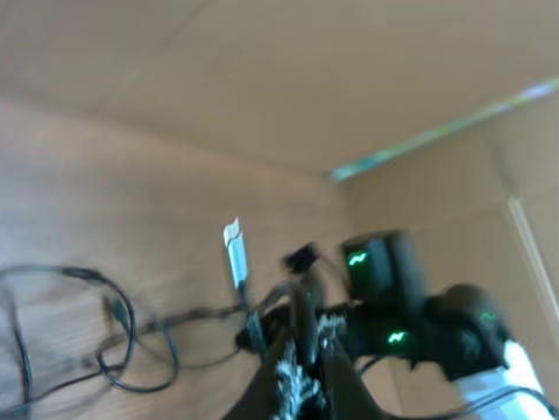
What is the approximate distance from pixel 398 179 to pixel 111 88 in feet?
2.52

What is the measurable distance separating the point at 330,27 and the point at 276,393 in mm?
532

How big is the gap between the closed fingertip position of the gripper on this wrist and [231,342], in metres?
0.58

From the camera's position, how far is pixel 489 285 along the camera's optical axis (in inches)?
35.04

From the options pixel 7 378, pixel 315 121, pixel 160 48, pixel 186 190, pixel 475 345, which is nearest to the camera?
pixel 475 345

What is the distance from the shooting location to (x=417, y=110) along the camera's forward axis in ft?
2.62

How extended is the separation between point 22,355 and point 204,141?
452 mm

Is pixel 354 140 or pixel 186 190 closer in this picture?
pixel 186 190

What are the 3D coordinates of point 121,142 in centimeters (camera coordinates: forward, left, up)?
(61.4, 24.5, 10.5)

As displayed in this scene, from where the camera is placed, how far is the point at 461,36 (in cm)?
57.8

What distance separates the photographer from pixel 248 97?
0.64m

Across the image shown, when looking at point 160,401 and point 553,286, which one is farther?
point 553,286

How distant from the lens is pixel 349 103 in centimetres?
71.7

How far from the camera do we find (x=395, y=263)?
13.94 inches

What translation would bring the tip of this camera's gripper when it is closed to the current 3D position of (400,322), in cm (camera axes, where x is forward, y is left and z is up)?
(25.3, -10.7, -7.2)

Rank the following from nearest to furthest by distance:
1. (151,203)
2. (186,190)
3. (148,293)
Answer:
(148,293) → (151,203) → (186,190)

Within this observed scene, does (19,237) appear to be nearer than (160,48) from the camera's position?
Yes

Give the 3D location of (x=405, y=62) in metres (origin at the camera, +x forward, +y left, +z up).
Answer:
(0.617, -0.213, 0.248)

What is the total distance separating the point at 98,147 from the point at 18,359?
0.30m

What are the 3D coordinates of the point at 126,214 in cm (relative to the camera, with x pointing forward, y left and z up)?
(57.6, 22.3, -0.6)

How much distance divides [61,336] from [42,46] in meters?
0.33

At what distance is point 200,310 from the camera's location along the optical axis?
0.62m

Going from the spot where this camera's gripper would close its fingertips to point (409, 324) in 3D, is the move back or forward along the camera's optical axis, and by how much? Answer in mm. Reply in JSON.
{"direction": "forward", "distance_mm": 247}

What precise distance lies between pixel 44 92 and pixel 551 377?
3.624 feet

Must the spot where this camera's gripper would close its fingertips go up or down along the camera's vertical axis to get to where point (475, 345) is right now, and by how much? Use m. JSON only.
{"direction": "down", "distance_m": 0.083}

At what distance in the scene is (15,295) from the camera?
0.44 metres

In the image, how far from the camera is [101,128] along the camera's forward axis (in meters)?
0.59
